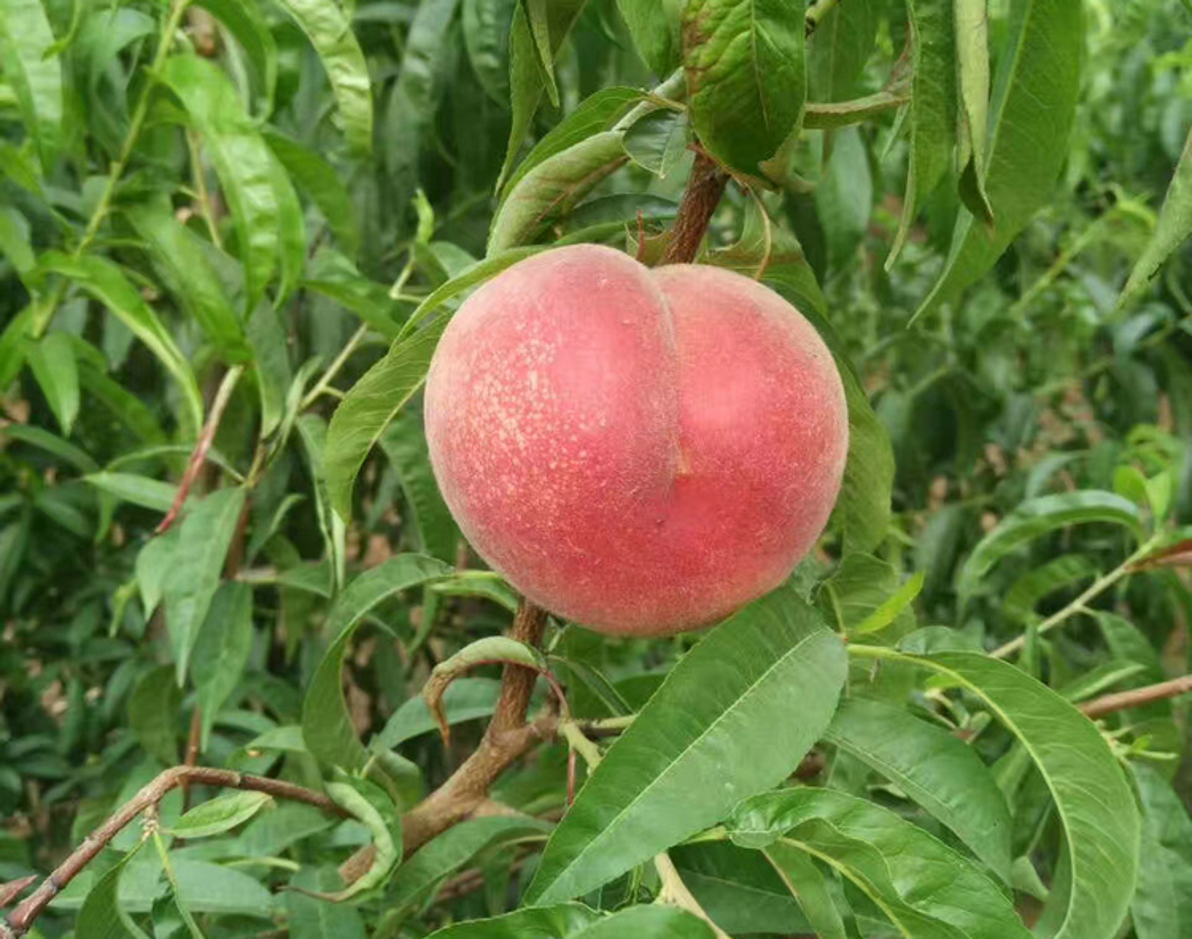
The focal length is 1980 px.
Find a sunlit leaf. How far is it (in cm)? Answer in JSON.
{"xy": [700, 742], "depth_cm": 38.3}
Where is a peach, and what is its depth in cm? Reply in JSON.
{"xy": [636, 436], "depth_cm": 38.6}
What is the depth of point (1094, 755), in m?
0.409
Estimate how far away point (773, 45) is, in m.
0.366
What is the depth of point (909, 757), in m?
0.425
